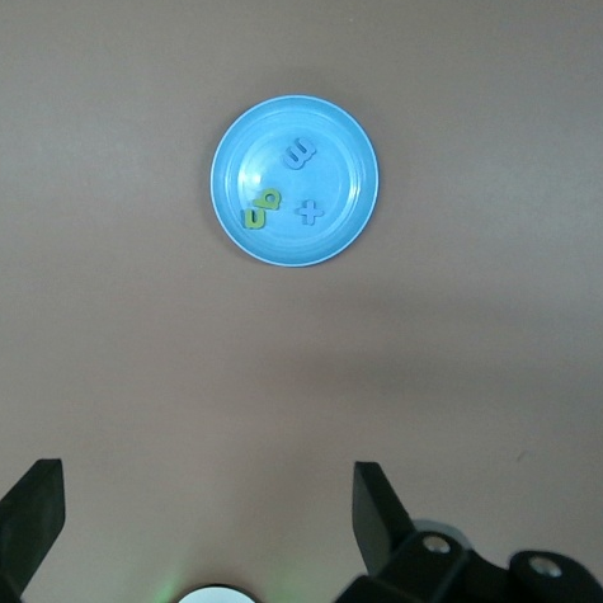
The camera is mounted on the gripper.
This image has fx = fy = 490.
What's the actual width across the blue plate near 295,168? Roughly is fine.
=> Around 20 centimetres, I'd say.
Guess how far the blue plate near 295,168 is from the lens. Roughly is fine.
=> 60 centimetres.
